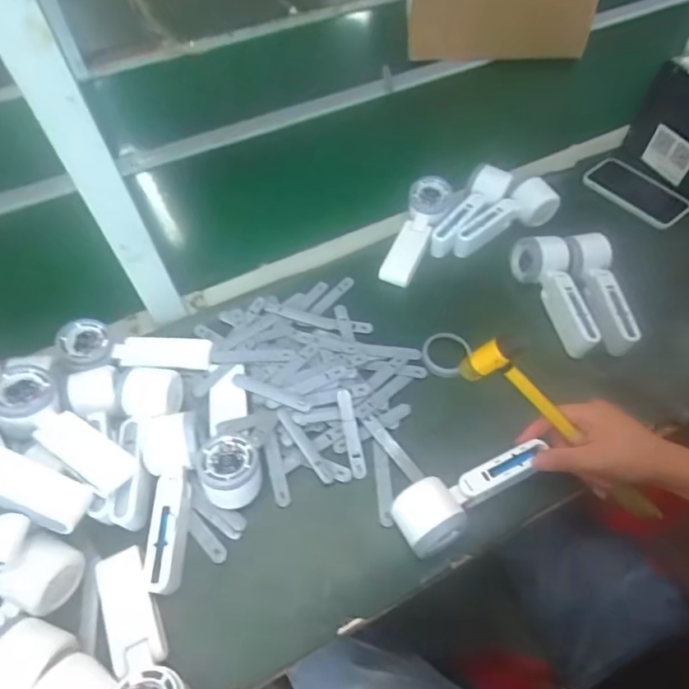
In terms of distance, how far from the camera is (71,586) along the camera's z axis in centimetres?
45.5

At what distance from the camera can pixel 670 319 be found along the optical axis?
26.85 inches

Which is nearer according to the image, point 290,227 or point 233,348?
point 233,348

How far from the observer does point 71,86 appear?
39.1 centimetres

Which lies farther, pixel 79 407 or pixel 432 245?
pixel 432 245

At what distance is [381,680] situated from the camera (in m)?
0.562

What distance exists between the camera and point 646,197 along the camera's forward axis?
2.463 feet

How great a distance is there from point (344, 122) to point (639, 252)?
1.909ft

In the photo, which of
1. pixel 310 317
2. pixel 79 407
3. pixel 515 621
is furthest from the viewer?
pixel 515 621

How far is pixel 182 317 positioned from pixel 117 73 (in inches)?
29.46

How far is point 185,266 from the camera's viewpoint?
1191mm

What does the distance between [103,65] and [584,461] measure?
117.2 cm

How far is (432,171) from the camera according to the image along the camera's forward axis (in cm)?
127.4

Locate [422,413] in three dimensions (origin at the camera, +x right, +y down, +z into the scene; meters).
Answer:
(0.092, 0.082, 0.601)

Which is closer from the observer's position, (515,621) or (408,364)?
(408,364)

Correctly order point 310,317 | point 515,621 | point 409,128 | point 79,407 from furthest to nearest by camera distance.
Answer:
point 409,128 → point 515,621 → point 310,317 → point 79,407

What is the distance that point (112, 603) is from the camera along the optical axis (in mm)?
443

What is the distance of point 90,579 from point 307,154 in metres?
0.838

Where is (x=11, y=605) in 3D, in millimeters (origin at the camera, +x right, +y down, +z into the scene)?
(-282, 221, 429)

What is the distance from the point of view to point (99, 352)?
566mm

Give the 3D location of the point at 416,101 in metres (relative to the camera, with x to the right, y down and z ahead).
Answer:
(0.144, -0.485, 1.012)

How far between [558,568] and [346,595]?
0.325m

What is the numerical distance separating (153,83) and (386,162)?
1.823 ft
